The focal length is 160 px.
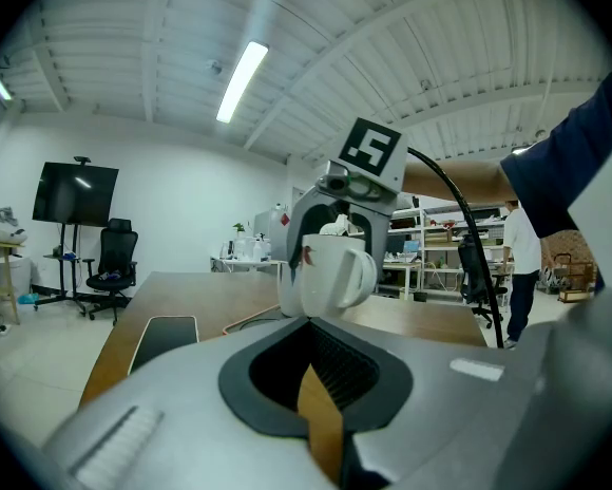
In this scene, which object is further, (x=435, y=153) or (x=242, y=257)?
(x=435, y=153)

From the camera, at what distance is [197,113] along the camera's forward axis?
1.821m

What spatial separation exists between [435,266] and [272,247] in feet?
10.183

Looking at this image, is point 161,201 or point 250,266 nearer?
point 250,266

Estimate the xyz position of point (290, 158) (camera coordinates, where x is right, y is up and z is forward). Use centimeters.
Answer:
(-33.8, 191.4, 326.9)

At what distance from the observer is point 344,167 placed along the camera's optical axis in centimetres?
16.5

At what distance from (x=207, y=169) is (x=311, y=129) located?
194.5 cm

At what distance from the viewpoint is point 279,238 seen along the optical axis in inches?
95.47

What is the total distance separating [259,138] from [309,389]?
11.633 feet

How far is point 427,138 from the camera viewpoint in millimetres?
2168

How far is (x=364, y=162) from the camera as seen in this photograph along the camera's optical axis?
151 mm

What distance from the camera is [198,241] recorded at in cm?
222.7

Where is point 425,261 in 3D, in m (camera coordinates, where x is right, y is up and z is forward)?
(2.588, -0.363, 2.977)

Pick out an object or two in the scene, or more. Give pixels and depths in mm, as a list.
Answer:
- mug [330, 275]: 158 mm

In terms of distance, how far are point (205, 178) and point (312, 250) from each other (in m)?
2.909

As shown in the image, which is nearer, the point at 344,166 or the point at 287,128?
the point at 344,166

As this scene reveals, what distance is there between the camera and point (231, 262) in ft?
4.795

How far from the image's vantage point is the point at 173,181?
1.954 meters
